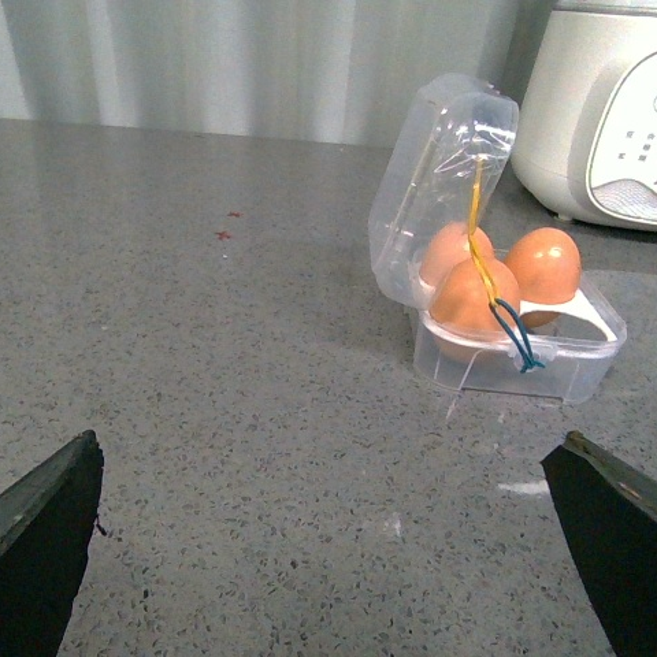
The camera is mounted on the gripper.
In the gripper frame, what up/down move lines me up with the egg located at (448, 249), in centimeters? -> 3 down
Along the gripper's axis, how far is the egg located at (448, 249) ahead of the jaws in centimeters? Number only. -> 19
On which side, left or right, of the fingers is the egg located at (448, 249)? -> right
